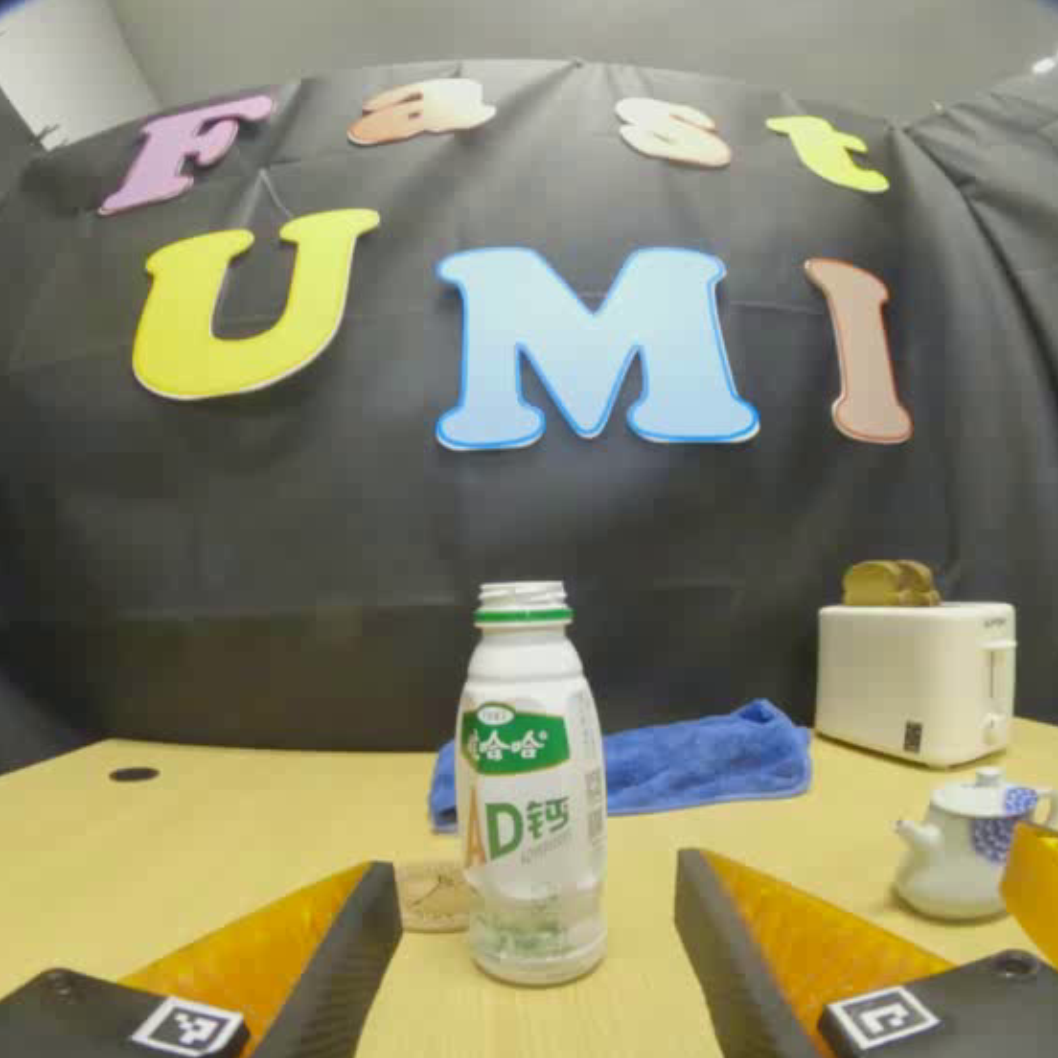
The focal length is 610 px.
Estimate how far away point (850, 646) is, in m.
0.598
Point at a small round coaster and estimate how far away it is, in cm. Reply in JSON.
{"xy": [434, 894], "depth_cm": 34.2}
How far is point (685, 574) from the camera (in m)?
0.677
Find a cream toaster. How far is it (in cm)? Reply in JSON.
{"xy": [920, 664], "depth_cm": 48.8}
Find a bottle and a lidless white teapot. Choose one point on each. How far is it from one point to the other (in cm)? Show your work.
Bottle: pixel (528, 721), depth ≈ 23.3 cm
Lidless white teapot: pixel (945, 880), depth ≈ 22.9 cm
Difference in the image plane ≈ 24.5 cm
Depth difference = 23.3 − 22.9 = 0.4 cm
Total distance = √(difference in the image plane² + depth difference²) = √(24.5² + 0.4²) = 24.5 cm
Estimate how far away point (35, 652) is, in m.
0.647
